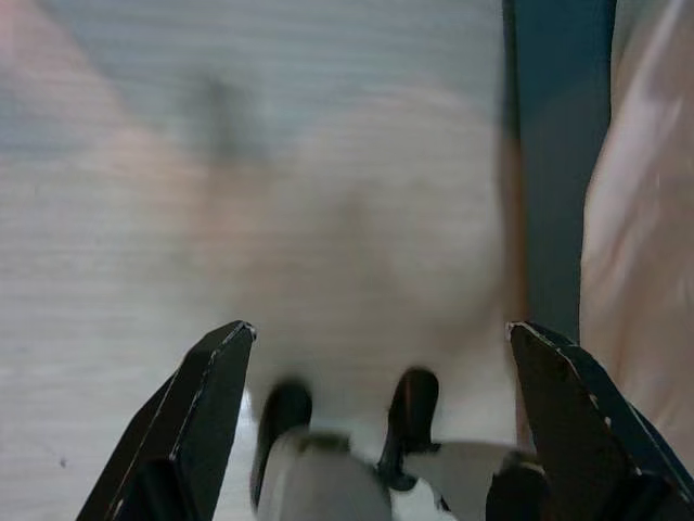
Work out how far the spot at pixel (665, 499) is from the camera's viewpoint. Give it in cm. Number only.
7.0

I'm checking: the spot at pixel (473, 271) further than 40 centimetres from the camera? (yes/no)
yes

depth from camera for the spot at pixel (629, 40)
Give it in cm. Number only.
52.5

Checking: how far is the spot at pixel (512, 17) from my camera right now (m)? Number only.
0.836

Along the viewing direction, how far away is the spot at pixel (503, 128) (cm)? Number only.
82.0

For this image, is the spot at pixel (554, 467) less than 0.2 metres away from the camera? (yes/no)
yes

